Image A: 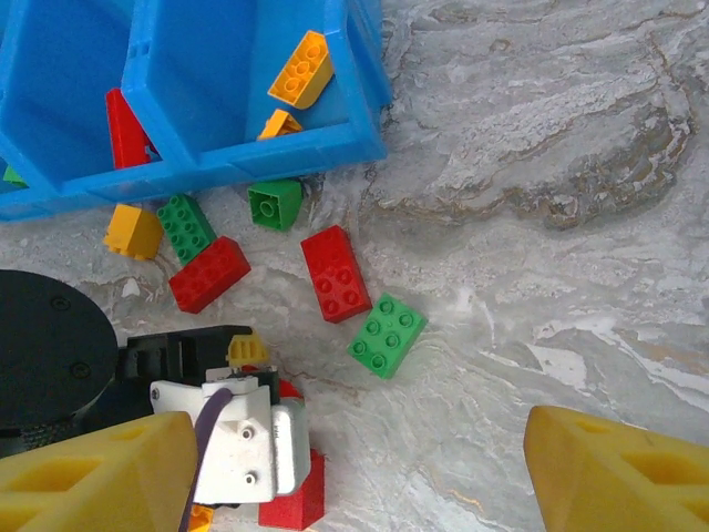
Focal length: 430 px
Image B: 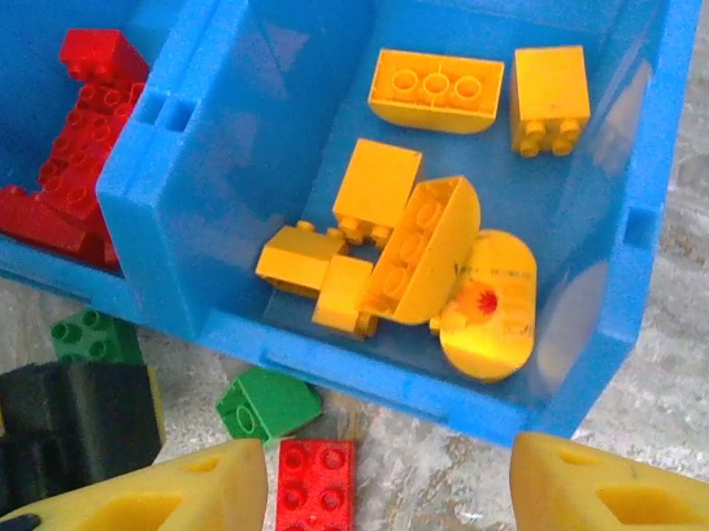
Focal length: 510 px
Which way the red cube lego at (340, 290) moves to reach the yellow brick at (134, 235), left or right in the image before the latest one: left.
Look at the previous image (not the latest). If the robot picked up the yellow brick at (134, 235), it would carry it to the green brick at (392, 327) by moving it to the right in the frame.
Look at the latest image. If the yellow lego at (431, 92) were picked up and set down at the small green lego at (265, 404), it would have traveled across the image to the left.
